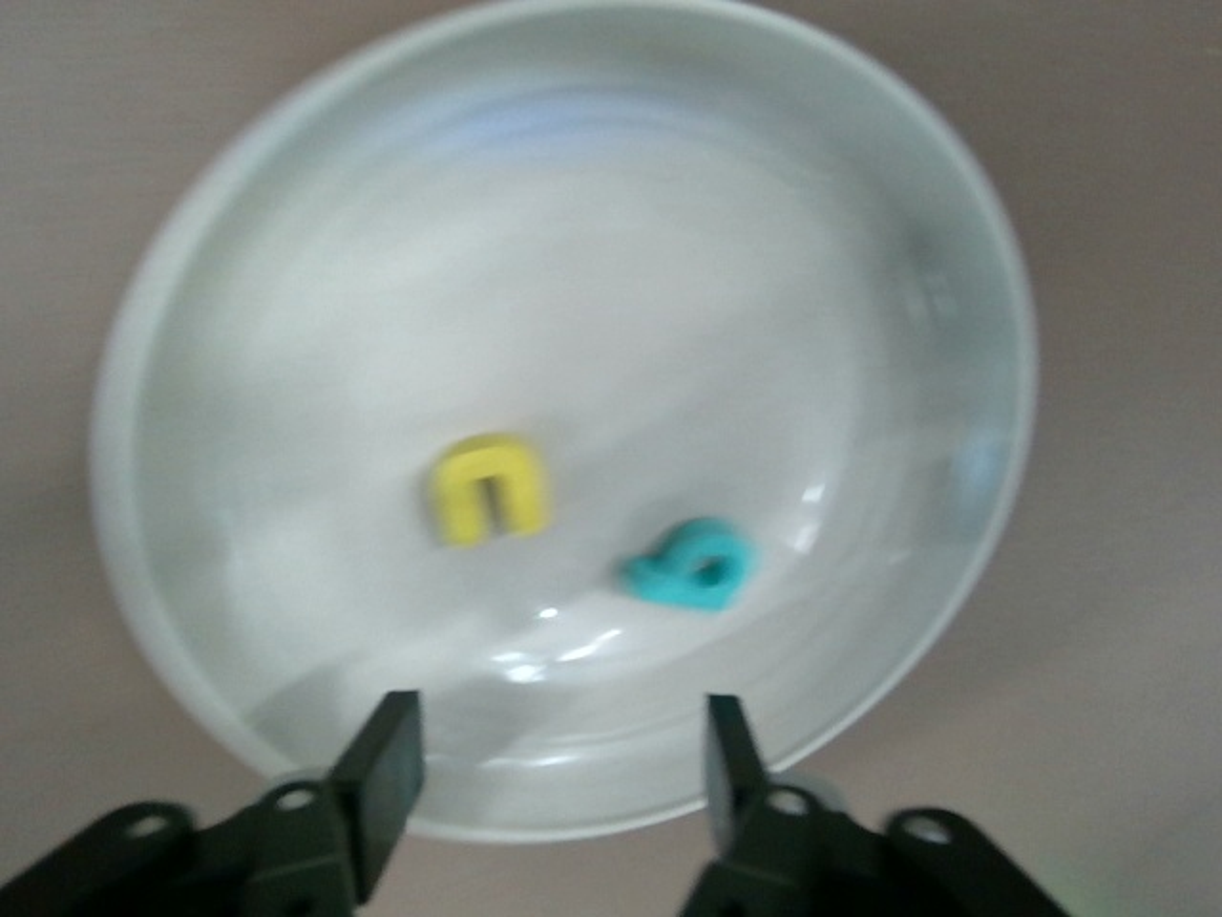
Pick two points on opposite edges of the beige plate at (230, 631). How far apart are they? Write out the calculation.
Physical size ≈ 21.2 cm
Edge pixels: (92, 421), (1032, 421)
Apparent size = 1032 − 92 = 940 px
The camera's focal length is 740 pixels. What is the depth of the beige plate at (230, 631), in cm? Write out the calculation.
Distance = focal length × physical size ÷ apparent size = 740 × 21.2 ÷ 940 = 16.7 cm
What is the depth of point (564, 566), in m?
0.190
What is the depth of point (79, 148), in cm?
13.4
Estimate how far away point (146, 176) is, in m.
0.138
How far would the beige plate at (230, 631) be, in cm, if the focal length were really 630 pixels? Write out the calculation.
Distance = focal length × physical size ÷ apparent size = 630 × 21.2 ÷ 940 = 14.2 cm
